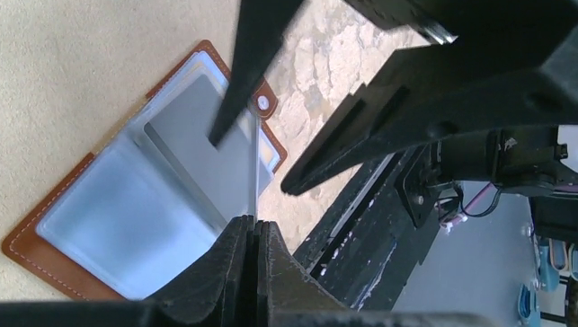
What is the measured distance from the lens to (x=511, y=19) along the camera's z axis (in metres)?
0.090

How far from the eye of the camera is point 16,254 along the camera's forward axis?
6.31 inches

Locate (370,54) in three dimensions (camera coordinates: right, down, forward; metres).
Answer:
(0.080, -0.107, 0.381)

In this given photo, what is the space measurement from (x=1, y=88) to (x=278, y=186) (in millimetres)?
182

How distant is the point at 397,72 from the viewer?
5.29 inches

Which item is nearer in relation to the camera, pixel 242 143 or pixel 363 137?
pixel 363 137

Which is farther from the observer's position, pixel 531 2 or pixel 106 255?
pixel 106 255

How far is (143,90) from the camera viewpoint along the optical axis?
0.214m

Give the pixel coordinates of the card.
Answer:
(254, 174)

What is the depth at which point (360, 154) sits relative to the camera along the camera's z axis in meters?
0.135

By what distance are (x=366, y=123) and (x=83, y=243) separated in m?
0.140

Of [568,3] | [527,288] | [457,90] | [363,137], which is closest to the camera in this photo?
[568,3]

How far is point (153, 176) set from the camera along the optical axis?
8.18 inches

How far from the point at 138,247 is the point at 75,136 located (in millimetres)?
65

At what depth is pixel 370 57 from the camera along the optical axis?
0.381m

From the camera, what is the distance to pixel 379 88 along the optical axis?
13.8cm

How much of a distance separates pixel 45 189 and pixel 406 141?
0.540 ft

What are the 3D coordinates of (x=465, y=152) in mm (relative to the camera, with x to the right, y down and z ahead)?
(194, -12, 431)
